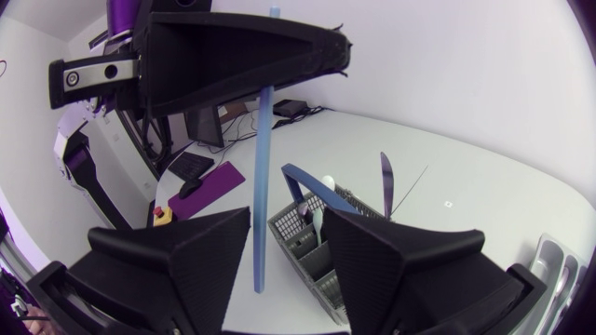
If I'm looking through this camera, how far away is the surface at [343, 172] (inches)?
I'd say 24.0 inches.
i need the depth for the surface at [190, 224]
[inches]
Somewhere near 2.9 inches.
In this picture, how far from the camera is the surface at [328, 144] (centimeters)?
77.2 centimeters from the camera.
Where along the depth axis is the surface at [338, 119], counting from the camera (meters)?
It's 0.925 meters away.
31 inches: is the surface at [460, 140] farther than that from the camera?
nope
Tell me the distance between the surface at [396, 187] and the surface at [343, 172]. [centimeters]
Roughly 17.3 centimeters.
